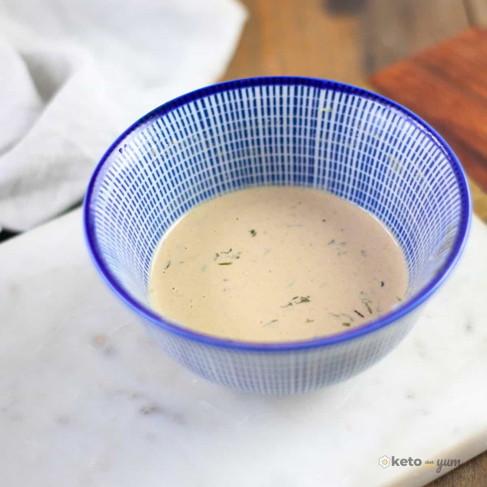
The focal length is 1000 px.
1. What's the overall length of the blue rim of bowl located at (284, 345)?
10.9 cm.
2. Which has the larger depth value, the creamy sauce located at (277, 266) or the blue rim of bowl located at (284, 345)?
The creamy sauce.
